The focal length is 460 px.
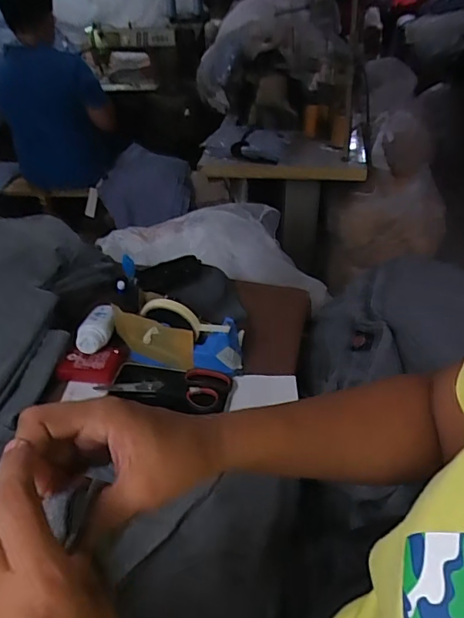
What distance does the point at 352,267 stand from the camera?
1447 millimetres

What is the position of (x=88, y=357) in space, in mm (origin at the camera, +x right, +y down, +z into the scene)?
(-204, 69, 655)

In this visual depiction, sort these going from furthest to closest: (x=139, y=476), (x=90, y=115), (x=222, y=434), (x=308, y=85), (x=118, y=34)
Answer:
1. (x=118, y=34)
2. (x=90, y=115)
3. (x=308, y=85)
4. (x=222, y=434)
5. (x=139, y=476)

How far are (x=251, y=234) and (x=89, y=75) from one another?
1.112 meters

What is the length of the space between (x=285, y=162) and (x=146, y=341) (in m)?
0.943

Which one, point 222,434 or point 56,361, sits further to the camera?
point 56,361

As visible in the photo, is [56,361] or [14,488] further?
[56,361]

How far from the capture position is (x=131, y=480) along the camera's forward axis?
0.250 m

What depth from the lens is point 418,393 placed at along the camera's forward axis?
356 mm

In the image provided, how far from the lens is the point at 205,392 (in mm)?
619

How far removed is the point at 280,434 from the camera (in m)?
0.318

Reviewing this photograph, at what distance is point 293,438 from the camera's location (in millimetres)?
321

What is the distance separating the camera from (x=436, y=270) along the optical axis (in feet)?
2.676

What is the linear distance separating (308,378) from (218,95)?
55.19 inches

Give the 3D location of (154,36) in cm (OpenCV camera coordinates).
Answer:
(-33.1, -116.6, 197.6)

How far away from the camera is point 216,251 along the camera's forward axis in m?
0.961

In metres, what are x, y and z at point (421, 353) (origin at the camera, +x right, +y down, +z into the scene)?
(0.271, 0.063, 0.658)

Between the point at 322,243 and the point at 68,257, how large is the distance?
891 mm

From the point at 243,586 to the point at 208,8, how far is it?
2.625m

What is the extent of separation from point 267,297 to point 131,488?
0.561 metres

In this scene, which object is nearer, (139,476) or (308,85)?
(139,476)

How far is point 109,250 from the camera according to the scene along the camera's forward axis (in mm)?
1008

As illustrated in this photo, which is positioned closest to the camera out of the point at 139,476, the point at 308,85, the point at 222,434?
the point at 139,476
